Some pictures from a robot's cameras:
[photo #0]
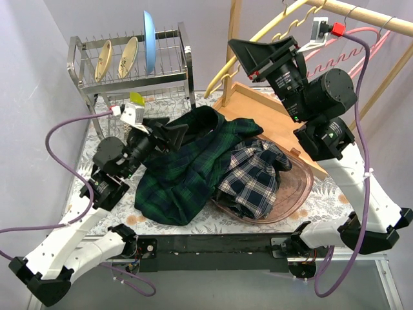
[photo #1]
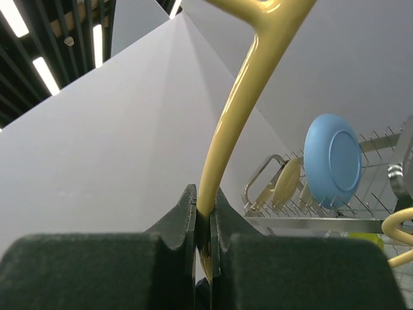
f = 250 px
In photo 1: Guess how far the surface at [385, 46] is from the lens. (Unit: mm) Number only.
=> 519
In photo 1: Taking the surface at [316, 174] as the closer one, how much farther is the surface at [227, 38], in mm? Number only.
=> 346
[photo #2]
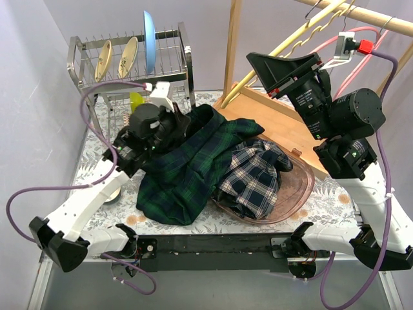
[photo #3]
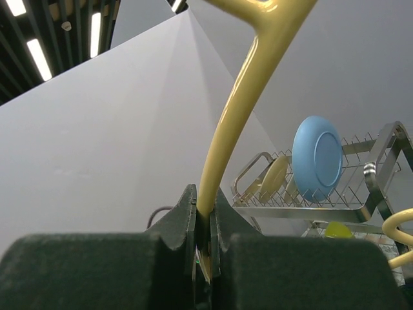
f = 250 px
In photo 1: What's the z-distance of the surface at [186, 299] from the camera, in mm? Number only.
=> 70
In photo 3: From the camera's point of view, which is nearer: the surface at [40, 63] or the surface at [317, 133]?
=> surface at [317, 133]
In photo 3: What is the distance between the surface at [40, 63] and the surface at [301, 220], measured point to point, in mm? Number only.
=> 3396
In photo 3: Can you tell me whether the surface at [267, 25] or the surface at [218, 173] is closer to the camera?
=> surface at [267, 25]
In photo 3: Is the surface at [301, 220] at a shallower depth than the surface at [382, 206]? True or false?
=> false
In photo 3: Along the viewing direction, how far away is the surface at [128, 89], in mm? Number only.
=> 796
